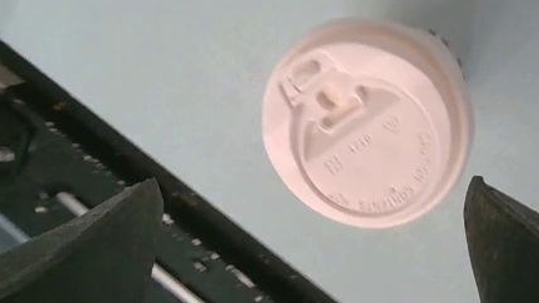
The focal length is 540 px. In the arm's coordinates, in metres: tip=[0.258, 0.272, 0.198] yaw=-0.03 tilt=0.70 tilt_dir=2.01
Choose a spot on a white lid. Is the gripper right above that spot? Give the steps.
White lid: pixel (368, 115)
Spot straight below the gripper: (376, 130)
Error right in the picture ≈ -0.003 m
Error up in the picture ≈ 0.006 m
Picture right, in the arm's axes = (cos(yaw), sin(yaw)) = (cos(-0.03), sin(-0.03)) = (1.000, -0.030)
Picture up, in the arm's axes = (-sin(yaw), cos(yaw)) = (0.030, 1.000)
Move = error right × picture right + error up × picture up = -0.003 × (1.000, -0.030) + 0.006 × (0.030, 1.000) = (-0.003, 0.006) m
Goal = tip + move = (0.258, 0.272) + (-0.003, 0.006) = (0.255, 0.278) m
Distance to move = √((-0.003)² + 0.006²) = 0.007 m
Lined up (within 0.02 m)? 0.007 < 0.02, so yes
